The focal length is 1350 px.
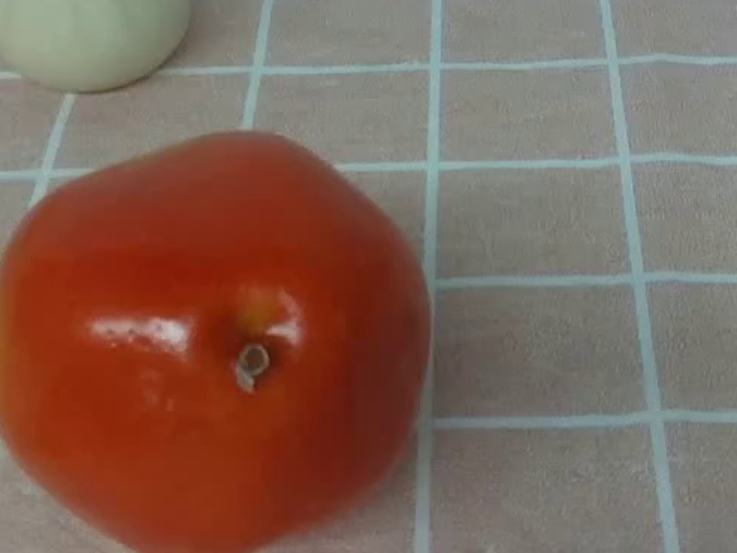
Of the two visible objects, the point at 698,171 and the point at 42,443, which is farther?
the point at 698,171

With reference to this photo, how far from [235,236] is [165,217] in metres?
0.013

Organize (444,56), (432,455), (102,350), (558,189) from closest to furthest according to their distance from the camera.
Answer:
(102,350)
(432,455)
(558,189)
(444,56)

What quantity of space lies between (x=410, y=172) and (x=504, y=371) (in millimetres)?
68

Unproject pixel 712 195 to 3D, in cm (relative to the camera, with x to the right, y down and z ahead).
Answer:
(8.4, -2.0, 32.5)

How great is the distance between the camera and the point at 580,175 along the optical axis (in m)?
0.333

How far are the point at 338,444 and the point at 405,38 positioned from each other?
178 mm

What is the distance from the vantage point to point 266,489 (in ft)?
0.733

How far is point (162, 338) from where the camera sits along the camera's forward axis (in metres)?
0.213

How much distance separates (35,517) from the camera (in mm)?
275

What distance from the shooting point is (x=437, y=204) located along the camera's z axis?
0.330 metres

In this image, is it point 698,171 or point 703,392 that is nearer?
point 703,392

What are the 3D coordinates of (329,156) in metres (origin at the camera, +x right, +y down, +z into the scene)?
(-0.010, -0.031, 0.344)

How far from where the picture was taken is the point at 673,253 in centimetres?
31.3

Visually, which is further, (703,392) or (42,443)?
(703,392)

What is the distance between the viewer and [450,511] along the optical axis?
0.882 feet

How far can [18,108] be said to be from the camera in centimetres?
36.5

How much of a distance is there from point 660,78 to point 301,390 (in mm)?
181

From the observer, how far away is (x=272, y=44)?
378 mm

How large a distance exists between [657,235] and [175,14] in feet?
0.467

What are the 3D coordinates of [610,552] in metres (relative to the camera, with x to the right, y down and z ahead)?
(0.047, 0.053, 0.260)

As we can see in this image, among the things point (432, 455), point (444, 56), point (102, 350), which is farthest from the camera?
point (444, 56)

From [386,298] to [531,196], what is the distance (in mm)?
107
